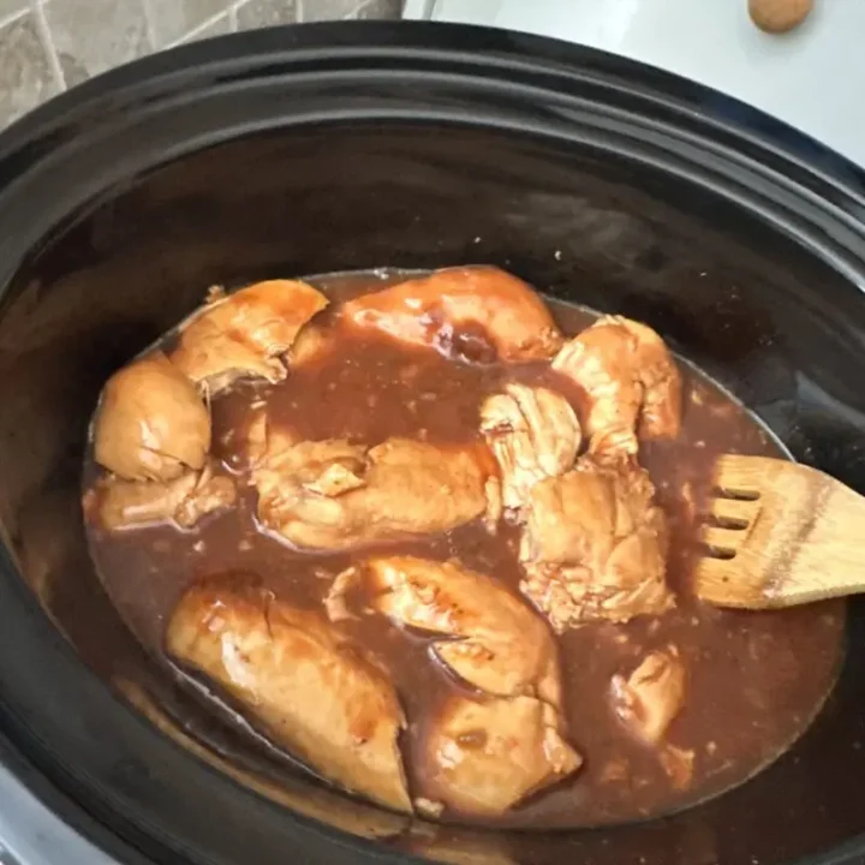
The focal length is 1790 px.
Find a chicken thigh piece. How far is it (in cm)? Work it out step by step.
Position in the image: (296, 682)
Opposite edges: (185, 594), (409, 800)
Apparent span = √((409 − 185)² + (800 − 594)²) = 304 px
Actual span ≈ 10.0 cm
Depth = focal length × actual span / apparent span = 1790 × 10.0 / 304 = 58.9 cm
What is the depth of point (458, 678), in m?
0.613
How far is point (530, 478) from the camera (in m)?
0.658
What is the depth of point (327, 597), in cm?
62.5
